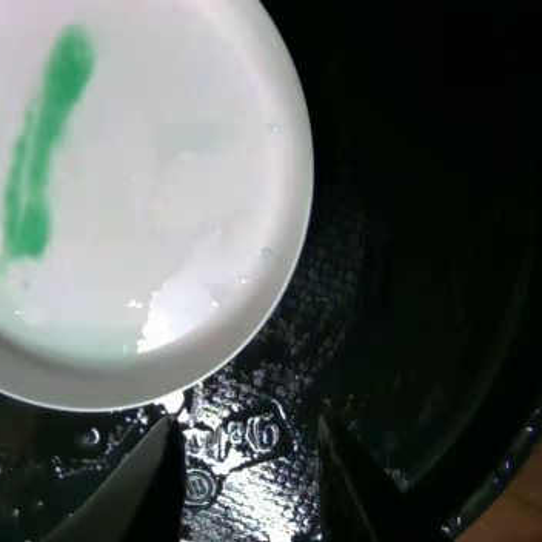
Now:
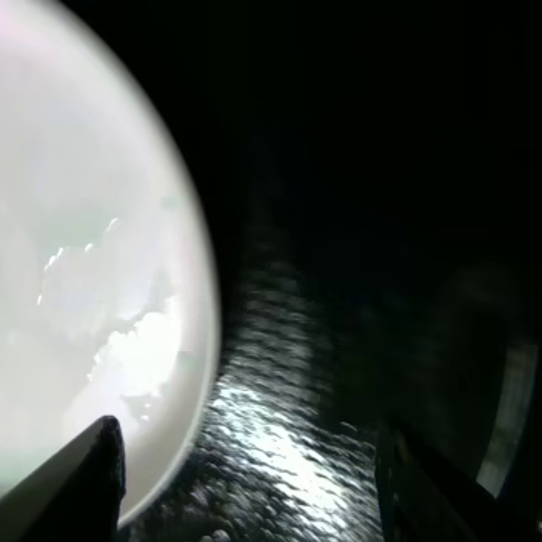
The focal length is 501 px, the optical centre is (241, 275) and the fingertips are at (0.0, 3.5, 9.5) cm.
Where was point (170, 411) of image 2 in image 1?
[246, 297]
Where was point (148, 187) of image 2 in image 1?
[258, 113]
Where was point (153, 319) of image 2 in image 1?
[244, 222]
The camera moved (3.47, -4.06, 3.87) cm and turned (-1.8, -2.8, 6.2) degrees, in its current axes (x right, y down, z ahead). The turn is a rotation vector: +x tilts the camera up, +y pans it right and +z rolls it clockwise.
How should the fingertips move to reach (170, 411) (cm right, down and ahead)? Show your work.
Match in image 1: (246, 297)
Lens distortion: small
Without the rotation = (246, 297) rotated by (1.8, 2.8, -6.2) degrees = (272, 279)
Shift in y = 279 − 411 = -132 px
Pixels from centre = 279 − 275 = 4 px
Depth = (focal length × move down − pixels from centre × move ahead) / shift = (501 × (-4.06) − 4 × 3.87) / (-132) = (-2034.06 − 15.48) / (-132) = -2049.54 / (-132) = 15.5 cm
Right of the camera = (x − centre x) × depth / focal length = (170 − 241) × 15.5 / 501 = -2.2 cm
Down from the camera = (y − centre y) × depth / focal length = (411 − 275) × 15.5 / 501 = 4.2 cm
From the fingertips = (right, down, depth) − fingertips = (-2.2, 4.2, 15.5) − (0.0, 3.5, 9.5) = (-2.2, 0.7, 6.0) cm
Between the fingers? no
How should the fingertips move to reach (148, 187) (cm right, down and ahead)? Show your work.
Match in image 1: (258, 113)
Lens distortion: small
Without the rotation = (258, 113) rotated by (1.8, 2.8, -6.2) degrees = (264, 93)
Shift in x = 264 − 148 = 116 px
Pixels from centre = 264 − 241 = 23 px
Depth = (focal length × move right − pixels from centre × move ahead) / shift = (501 × 3.47 − 23 × 3.87) / 116 = (1738.47 − 89.01) / 116 = 1649.46 / 116 = 14.2 cm
Right of the camera = (x − centre x) × depth / focal length = (148 − 241) × 14.2 / 501 = -2.6 cm
Down from the camera = (y − centre y) × depth / focal length = (187 − 275) × 14.2 / 501 = -2.5 cm
From the fingertips = (right, down, depth) − fingertips = (-2.6, -2.5, 14.2) − (0.0, 3.5, 9.5) = (-2.6, -6.0, 4.7) cm
Between the fingers? no
